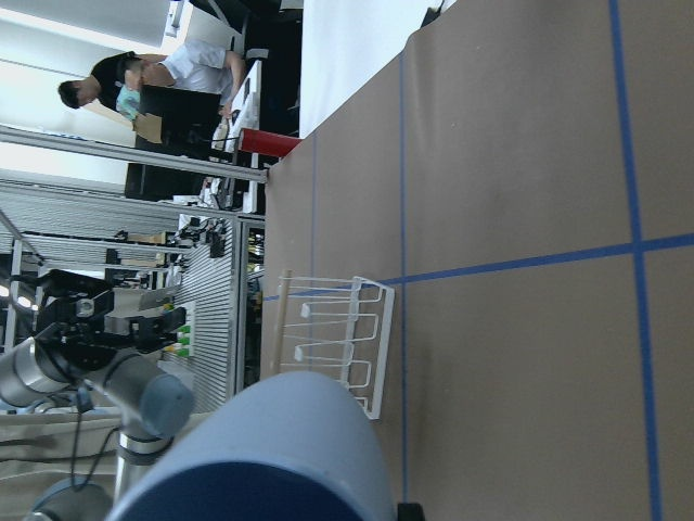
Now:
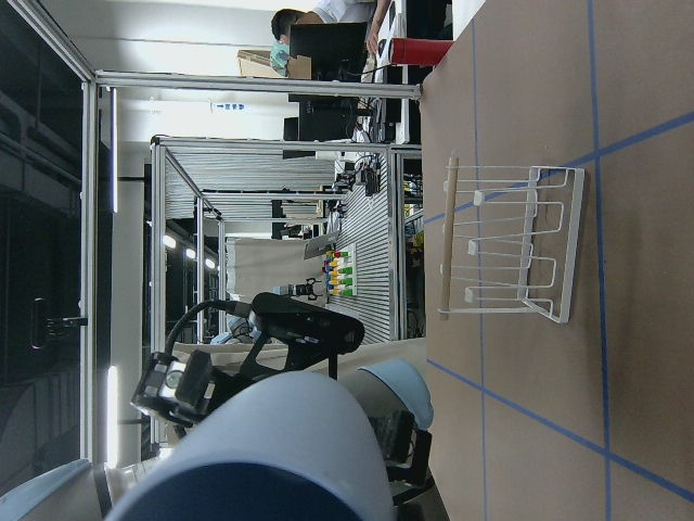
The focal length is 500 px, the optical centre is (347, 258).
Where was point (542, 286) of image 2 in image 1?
[359, 385]
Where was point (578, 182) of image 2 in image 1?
[389, 301]
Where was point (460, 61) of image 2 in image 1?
[303, 162]
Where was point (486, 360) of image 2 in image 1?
hidden
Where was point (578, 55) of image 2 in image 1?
[393, 194]
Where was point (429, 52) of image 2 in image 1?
[277, 145]
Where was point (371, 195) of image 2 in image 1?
[215, 258]
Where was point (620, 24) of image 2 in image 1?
[423, 181]
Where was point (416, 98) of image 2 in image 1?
[263, 182]
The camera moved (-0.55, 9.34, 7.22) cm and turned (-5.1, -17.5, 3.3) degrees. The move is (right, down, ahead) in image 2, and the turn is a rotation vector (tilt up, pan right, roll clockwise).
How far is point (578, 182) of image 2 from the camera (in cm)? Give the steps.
Match in image 1: (389, 301)
Lens distortion: small
Without the rotation = (389, 301) rotated by (5.1, 17.5, -3.3) degrees = (553, 250)
Parallax in y = 250 − 182 = 68 px
Pixels from centre = 250 − 258 = -8 px
Depth = (focal length × move down − pixels from centre × move ahead) ÷ parallax = (500 × 9.34 − (-8) × 7.22) ÷ 68 = (4670 − (-57.76)) ÷ 68 = 4727.76 ÷ 68 = 69.5 cm
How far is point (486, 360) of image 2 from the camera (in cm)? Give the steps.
Match in image 1: hidden, so can't triangulate
Estimated depth ≈ 104.7 cm
